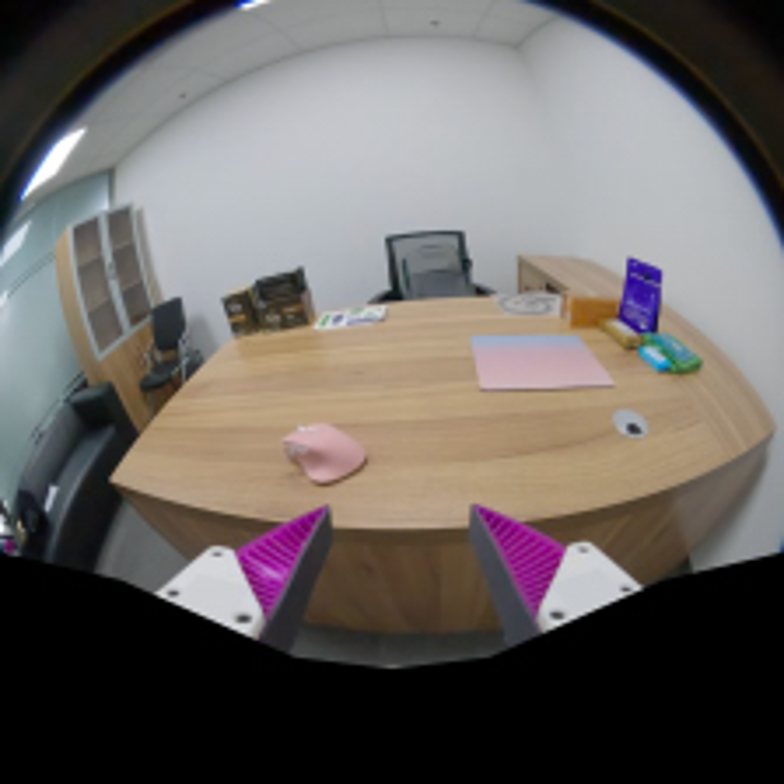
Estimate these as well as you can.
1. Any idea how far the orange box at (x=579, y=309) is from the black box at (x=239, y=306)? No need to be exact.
Roughly 0.97 m.
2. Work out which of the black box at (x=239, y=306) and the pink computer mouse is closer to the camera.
The pink computer mouse.
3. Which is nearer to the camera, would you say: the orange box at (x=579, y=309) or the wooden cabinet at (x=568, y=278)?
The orange box.
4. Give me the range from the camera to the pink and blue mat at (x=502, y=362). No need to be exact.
Roughly 0.55 m.
